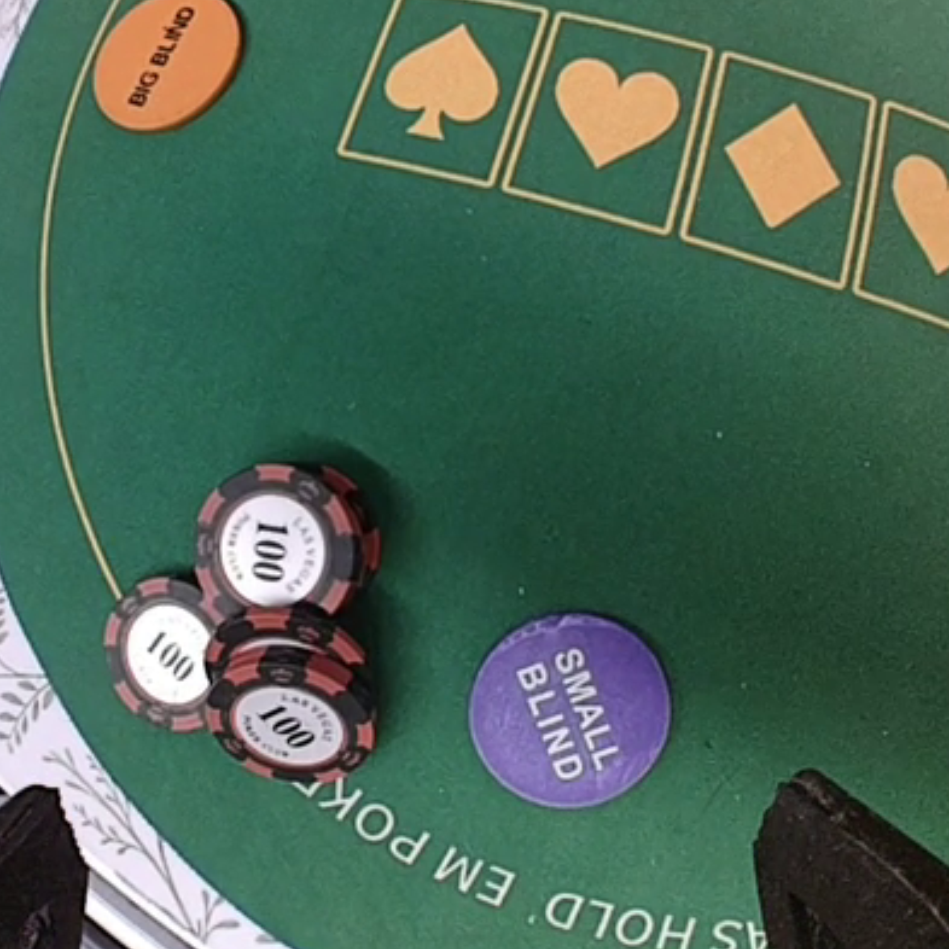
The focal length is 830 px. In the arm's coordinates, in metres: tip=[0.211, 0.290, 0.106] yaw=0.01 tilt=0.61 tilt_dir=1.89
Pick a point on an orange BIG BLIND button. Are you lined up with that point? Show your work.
Orange BIG BLIND button: pixel (167, 63)
Where the gripper would land if lowered straight down: (500, 692)
Error right in the picture: about -0.088 m
Error up in the picture: about 0.173 m
Picture right, in the arm's axes = (cos(yaw), sin(yaw)) = (cos(0.01), sin(0.01)) = (1.000, 0.010)
Picture up, in the arm's axes = (-sin(yaw), cos(yaw)) = (-0.010, 1.000)
Move = error right * picture right + error up * picture up = -0.088 * (1.000, 0.010) + 0.173 * (-0.010, 1.000) = (-0.090, 0.172) m
Goal = tip + move = (0.211, 0.290) + (-0.090, 0.172) = (0.121, 0.462) m
Distance to move = sqrt((-0.090)^2 + 0.172^2) = 0.194 m
Lined up (within 0.02 m)? 0.194 >= 0.02, so no
